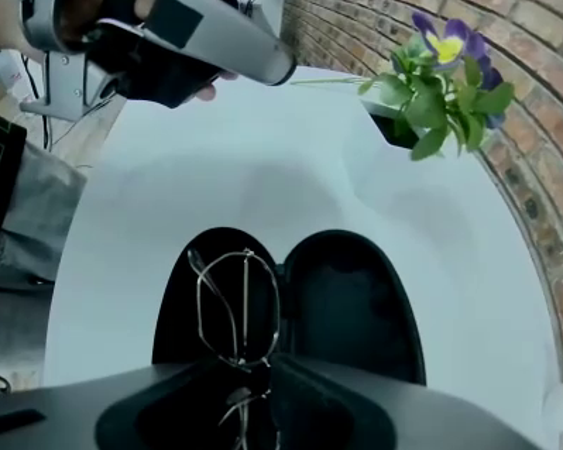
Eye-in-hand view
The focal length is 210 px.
Give me the range from the camera to the white table located at x=155, y=193. Report lengths in metres. Tell me briefly.
=> Maybe 0.17 metres.
How far into the scene is point x=92, y=236, counting from the camera (metres)? Tell me briefly.
=> About 0.14 metres.
What's the camera's distance to point x=361, y=169 (metres)? Tell me briefly.
=> The depth is 0.23 metres.
